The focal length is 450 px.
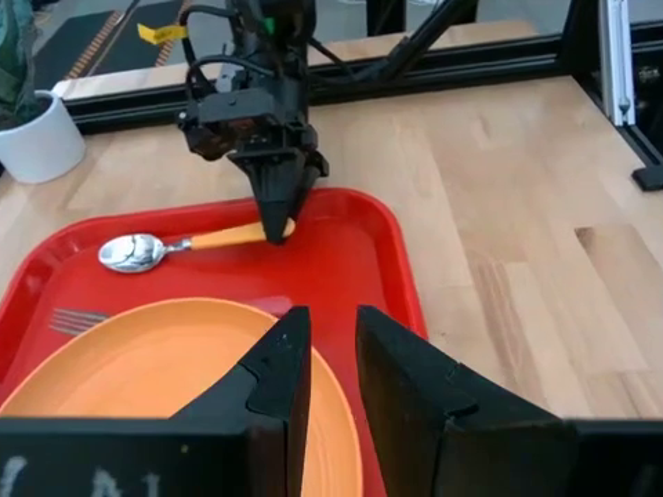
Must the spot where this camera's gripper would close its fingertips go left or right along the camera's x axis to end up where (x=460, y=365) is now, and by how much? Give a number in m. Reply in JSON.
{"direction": "right", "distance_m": 0.021}

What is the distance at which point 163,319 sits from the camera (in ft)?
1.077

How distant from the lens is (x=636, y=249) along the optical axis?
1.236 ft

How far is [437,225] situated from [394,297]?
0.318 ft

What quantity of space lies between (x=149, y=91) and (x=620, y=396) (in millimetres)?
618

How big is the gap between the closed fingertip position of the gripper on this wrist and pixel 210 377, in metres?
0.240

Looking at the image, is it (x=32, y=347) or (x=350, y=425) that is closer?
(x=350, y=425)

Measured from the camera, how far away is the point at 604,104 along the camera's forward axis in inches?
19.71

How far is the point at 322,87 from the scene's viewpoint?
0.564 metres

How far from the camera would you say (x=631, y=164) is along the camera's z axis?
1.457ft

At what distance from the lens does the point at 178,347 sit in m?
0.328

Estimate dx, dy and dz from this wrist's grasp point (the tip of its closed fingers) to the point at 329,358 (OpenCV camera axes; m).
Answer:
(-0.003, 0.061, 0.222)

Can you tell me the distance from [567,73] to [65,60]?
3.131 m

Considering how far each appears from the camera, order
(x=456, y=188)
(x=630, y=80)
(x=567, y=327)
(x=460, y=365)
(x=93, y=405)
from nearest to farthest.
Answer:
(x=460, y=365) → (x=93, y=405) → (x=567, y=327) → (x=456, y=188) → (x=630, y=80)

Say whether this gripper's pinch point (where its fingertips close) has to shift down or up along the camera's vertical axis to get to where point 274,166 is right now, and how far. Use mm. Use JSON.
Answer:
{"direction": "up", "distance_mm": 85}

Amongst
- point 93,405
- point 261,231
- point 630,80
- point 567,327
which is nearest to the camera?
point 93,405

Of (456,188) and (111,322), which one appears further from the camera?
(456,188)

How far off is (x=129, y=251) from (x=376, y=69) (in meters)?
0.360

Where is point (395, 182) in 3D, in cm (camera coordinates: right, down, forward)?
(6.3, -6.6, 45.7)

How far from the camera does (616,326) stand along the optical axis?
33.2 centimetres

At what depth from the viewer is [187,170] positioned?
0.506 meters

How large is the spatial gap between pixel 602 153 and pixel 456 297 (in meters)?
0.234

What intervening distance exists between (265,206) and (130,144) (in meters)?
0.304

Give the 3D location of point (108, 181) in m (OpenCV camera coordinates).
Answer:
(-0.264, -0.079, 0.507)

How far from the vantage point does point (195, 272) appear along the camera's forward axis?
1.308 feet

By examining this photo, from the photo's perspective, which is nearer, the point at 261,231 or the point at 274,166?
the point at 274,166

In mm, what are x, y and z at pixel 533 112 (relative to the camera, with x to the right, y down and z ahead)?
(223, -151, 517)
